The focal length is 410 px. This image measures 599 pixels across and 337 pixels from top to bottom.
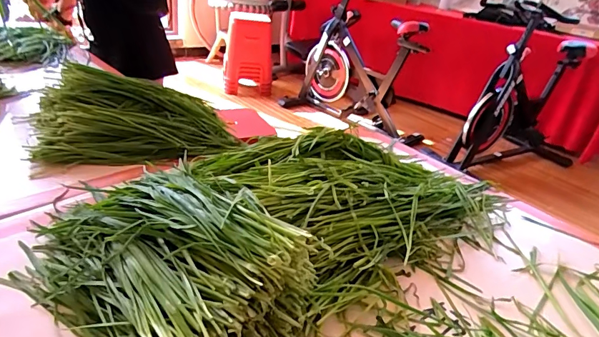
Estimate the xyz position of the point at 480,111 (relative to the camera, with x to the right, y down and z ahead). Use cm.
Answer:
(97.0, -30.4, 220.4)

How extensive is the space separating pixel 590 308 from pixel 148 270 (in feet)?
1.710

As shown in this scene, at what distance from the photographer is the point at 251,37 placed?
8.691 ft

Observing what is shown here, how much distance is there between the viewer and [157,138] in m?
0.692

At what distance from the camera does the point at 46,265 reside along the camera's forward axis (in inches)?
17.83

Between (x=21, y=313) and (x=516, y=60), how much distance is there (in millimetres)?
2372

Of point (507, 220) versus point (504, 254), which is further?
point (507, 220)

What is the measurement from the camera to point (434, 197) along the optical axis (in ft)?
2.090

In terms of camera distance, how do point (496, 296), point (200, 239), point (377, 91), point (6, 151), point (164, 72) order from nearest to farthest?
point (200, 239) → point (496, 296) → point (6, 151) → point (164, 72) → point (377, 91)

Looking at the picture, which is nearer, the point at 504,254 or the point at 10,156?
the point at 504,254

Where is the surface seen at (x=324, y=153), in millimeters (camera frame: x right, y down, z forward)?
(40, -23, 654)

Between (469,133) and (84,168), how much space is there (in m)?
2.057

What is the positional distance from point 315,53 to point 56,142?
2.315 m

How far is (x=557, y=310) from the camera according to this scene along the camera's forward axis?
0.495m

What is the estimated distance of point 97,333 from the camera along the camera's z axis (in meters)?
0.391

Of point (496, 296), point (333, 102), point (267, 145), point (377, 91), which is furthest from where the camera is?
point (333, 102)

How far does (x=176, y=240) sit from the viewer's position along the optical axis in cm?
40.7

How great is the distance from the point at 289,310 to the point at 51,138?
487 millimetres

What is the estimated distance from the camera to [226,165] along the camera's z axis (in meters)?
0.608

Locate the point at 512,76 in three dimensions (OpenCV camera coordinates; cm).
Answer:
(112.8, -49.1, 218.5)

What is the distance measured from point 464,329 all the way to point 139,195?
1.265 feet

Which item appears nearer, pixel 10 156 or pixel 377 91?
pixel 10 156

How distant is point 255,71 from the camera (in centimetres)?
285.7
